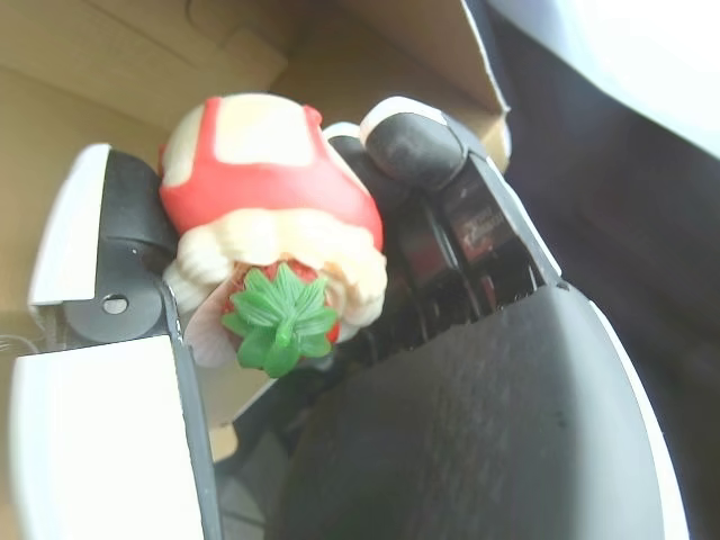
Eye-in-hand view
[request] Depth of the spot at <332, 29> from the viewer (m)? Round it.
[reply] 0.25 m
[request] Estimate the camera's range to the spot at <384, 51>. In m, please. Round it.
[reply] 0.23 m
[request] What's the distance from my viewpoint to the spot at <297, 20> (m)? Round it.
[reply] 0.25 m
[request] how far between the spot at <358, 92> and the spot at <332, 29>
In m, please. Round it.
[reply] 0.05 m
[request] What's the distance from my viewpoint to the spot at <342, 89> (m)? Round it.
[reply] 0.24 m
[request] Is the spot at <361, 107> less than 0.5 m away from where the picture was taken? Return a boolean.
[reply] true
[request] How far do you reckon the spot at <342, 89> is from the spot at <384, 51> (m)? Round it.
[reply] 0.04 m
